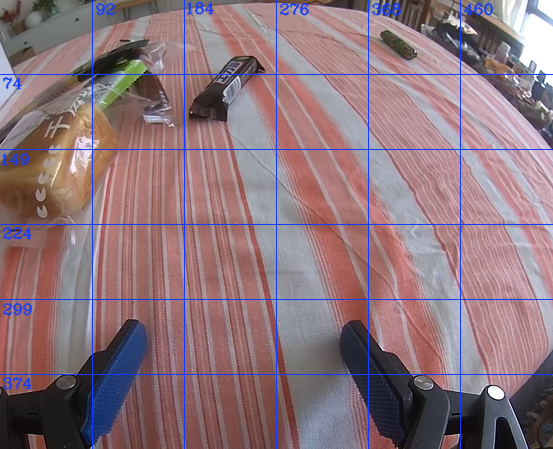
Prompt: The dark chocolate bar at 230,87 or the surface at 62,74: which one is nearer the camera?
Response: The dark chocolate bar at 230,87 is in front.

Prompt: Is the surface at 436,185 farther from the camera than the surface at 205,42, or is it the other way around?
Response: The surface at 205,42.

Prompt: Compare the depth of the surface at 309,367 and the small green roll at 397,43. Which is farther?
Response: Probably the small green roll at 397,43.

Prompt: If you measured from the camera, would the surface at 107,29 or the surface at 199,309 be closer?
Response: the surface at 199,309

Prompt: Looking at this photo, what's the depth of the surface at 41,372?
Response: 8.6 centimetres, roughly.

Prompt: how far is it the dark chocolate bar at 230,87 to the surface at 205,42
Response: Approximately 17.8 centimetres.

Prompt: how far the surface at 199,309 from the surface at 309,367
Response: Roughly 5.4 centimetres in a straight line.

